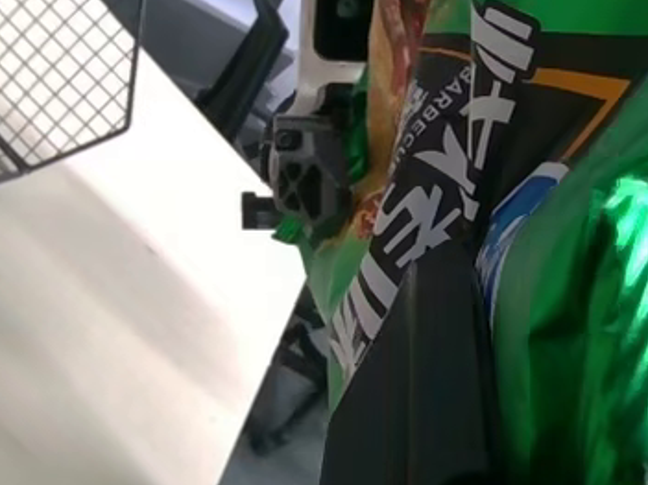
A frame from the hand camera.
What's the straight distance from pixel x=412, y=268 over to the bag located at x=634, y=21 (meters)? 0.037 m
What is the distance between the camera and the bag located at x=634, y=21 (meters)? 0.071 m
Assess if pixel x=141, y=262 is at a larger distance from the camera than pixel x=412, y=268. yep
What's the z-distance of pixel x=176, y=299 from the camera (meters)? 0.512 m
